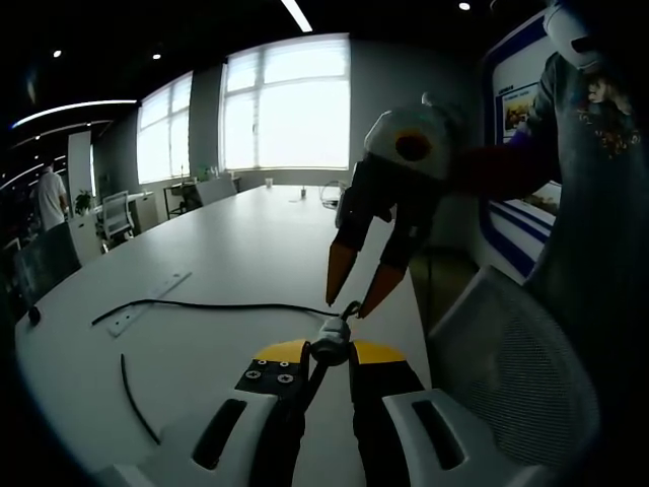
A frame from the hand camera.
What's the distance from my viewpoint to the gland at (330, 340) in cm? -> 10.7 centimetres
How much distance lies between the spot at pixel (148, 274) and the gland at (330, 340), point to point in cm? -> 65.0 centimetres
What's nearer the camera in this picture, the spot at pixel (296, 267) or the spot at pixel (380, 295)? -> the spot at pixel (380, 295)
Any idea how far the spot at pixel (194, 171) is from the spot at pixel (296, 267) in cm? -> 330.3 centimetres
